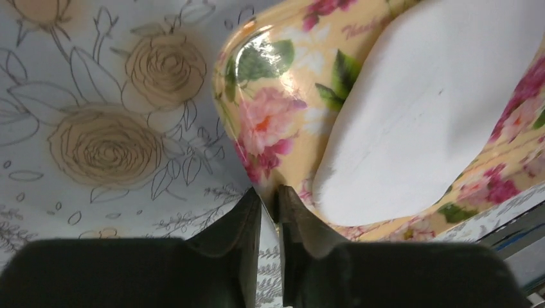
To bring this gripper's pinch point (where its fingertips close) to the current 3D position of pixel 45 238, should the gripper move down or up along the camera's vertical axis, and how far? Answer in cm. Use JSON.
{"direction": "down", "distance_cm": 1.8}

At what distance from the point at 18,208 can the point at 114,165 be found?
4.1 cm

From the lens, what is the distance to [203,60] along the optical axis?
3.98 inches

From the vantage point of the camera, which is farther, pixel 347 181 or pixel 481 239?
pixel 481 239

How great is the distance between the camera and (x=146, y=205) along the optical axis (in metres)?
0.132

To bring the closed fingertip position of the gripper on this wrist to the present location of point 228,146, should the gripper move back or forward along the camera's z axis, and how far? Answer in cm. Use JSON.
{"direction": "back", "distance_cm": 2.2}

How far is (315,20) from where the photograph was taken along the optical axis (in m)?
0.107

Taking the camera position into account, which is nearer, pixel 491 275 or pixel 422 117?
pixel 491 275

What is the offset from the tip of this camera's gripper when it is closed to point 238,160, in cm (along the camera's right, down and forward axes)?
(-1.5, -1.7, -1.5)

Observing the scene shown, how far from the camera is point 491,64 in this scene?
0.476 ft

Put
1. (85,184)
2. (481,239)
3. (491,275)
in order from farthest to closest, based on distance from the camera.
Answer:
1. (481,239)
2. (85,184)
3. (491,275)

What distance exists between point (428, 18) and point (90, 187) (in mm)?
161

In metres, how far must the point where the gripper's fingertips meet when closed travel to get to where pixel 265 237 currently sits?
0.043

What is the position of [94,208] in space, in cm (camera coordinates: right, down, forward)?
(-8.0, 2.3, 12.3)

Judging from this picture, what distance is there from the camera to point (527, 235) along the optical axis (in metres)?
0.370

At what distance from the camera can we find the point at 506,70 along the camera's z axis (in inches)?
5.96

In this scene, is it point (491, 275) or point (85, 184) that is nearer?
point (491, 275)

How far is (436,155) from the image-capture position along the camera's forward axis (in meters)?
0.173

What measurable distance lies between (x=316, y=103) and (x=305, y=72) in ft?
0.055

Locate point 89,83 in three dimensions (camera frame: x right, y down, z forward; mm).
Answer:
(-63, -25, 93)

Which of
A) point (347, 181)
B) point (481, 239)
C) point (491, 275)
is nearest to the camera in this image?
point (491, 275)

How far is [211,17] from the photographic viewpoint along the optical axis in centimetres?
9.4

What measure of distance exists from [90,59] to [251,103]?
0.059 m

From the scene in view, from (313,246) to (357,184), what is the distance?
0.341 ft

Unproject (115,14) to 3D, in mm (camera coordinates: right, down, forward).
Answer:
(-49, -44, 84)

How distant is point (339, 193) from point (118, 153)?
11.8 cm

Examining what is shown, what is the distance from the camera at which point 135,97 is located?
3.97 inches
